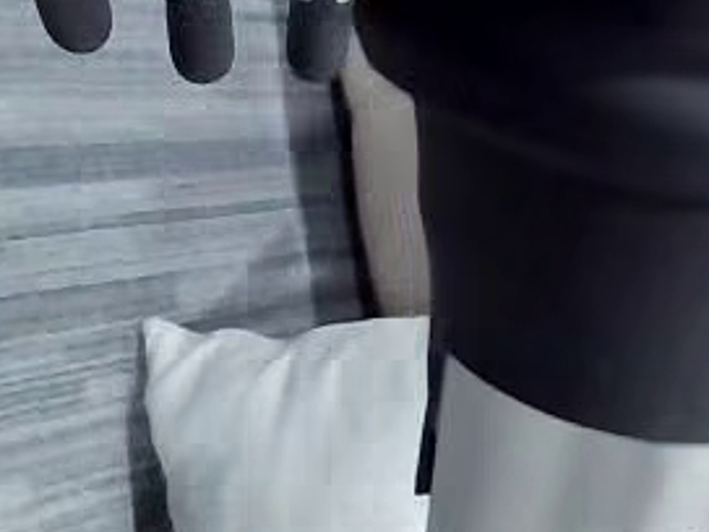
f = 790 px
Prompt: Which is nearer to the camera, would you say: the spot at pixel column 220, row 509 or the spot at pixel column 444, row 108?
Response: the spot at pixel column 444, row 108

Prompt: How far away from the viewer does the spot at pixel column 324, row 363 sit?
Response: 22.2 inches

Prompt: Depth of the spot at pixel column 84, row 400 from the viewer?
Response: 23.6 inches

